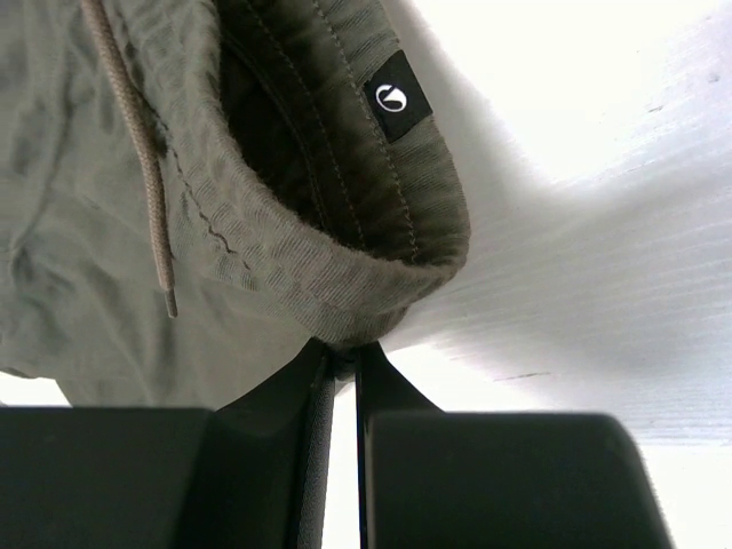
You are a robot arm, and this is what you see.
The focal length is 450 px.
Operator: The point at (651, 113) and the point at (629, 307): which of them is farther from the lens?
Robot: point at (629, 307)
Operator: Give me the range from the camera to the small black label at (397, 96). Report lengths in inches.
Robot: 4.7
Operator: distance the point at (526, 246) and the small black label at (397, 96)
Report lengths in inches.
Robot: 2.4
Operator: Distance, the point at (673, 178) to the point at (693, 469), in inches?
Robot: 4.3
